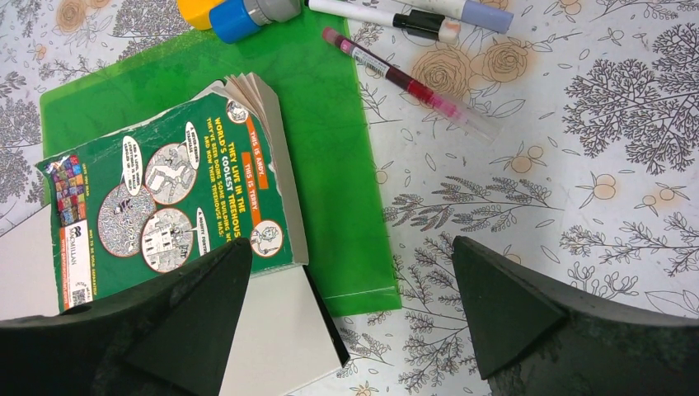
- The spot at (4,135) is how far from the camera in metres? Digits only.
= 0.366
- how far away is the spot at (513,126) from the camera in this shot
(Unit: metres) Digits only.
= 0.223
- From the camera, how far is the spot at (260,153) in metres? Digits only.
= 0.234
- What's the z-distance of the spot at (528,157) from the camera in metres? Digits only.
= 0.220
